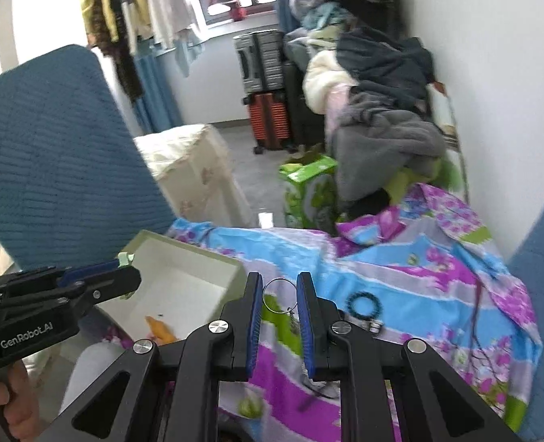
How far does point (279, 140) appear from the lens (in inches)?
63.60

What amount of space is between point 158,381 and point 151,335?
0.382 metres

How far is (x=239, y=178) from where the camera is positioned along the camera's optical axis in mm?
1527

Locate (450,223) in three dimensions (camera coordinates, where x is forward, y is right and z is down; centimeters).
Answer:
(46.1, 40.9, 0.7)

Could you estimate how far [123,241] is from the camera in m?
0.432

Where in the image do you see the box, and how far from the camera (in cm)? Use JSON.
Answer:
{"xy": [181, 247], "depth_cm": 39.0}

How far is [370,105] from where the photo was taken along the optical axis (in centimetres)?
62.8

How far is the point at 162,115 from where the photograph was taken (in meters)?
2.077

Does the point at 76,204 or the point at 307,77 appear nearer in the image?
the point at 76,204

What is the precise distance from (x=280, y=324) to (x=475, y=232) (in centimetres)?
44.6

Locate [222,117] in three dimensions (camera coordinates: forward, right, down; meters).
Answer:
(2.247, -0.492, -1.014)

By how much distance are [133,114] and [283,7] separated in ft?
5.254

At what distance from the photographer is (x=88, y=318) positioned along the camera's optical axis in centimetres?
32.5

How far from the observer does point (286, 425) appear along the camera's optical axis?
235 millimetres

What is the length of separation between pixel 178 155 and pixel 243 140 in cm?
139.7

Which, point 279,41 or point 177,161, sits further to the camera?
point 279,41

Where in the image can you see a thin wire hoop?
(278, 296)

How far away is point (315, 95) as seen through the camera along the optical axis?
102.9 cm

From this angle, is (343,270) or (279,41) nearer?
(343,270)
